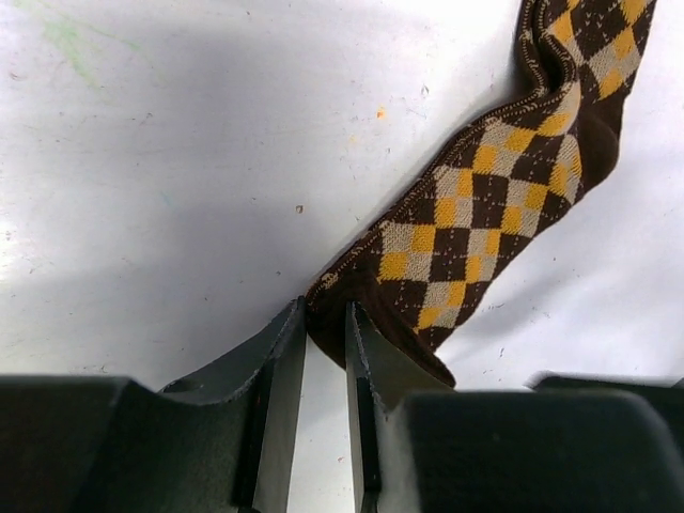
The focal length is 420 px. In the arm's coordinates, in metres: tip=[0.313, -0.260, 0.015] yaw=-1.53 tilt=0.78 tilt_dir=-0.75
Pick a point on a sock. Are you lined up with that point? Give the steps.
Sock: pixel (511, 173)
Going straight down, the gripper lands at: (322, 307)
Offset right in the picture ≈ 0.087 m
Offset up in the picture ≈ 0.042 m
Picture right, in the arm's axes = (cos(yaw), sin(yaw)) = (cos(-1.53), sin(-1.53)) = (0.041, -0.999)
Picture up, in the arm's axes = (-sin(yaw), cos(yaw)) = (0.999, 0.041)
Move = offset right × picture right + offset up × picture up = 0.087 × (0.041, -0.999) + 0.042 × (0.999, 0.041) = (0.046, -0.085) m
New position = tip + move = (0.313, -0.260) + (0.046, -0.085) = (0.359, -0.345) m
Distance to move = √(0.046² + (-0.085)²) = 0.097 m
Lined up (within 0.02 m)? 0.097 ≥ 0.02, so no
